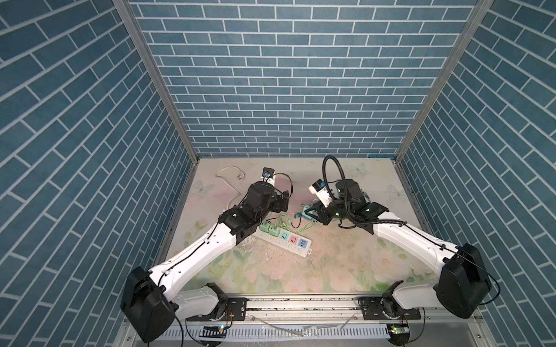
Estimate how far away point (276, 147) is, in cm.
122.9
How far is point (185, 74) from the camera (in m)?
0.91
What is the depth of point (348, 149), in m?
1.24
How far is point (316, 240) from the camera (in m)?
0.92
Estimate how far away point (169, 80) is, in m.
0.93
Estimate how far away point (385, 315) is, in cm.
73.3
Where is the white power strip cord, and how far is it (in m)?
(242, 174), 1.137 m
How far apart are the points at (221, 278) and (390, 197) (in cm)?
86.2
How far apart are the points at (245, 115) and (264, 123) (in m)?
0.10
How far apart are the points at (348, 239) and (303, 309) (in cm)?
33.3
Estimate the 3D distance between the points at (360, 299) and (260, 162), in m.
0.82
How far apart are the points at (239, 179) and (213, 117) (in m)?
0.34
